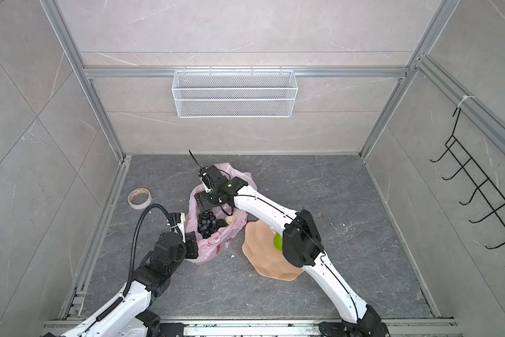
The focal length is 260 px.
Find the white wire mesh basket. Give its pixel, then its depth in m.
(199, 96), 0.955 m
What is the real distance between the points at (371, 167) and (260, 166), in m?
0.547
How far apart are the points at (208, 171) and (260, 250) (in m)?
0.358
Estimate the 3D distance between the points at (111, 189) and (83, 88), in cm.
44.2
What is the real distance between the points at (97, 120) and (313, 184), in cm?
96.0
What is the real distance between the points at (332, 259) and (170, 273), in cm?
57.5
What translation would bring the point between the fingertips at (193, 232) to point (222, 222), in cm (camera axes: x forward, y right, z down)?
9.5, 9.5, -1.7
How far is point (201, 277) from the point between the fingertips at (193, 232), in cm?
15.5
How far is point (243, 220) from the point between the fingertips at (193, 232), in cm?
17.5
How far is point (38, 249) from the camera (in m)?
0.749
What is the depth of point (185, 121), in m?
1.114
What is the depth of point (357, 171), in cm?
117.2
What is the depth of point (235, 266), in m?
0.889
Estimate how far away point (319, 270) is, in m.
0.644
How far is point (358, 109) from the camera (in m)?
1.079
